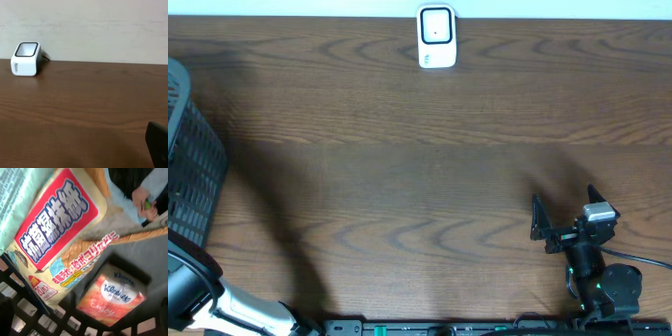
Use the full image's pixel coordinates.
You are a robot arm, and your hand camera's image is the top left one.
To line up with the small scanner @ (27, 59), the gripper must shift left.
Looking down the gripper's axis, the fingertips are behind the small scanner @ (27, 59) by 0.40 m.
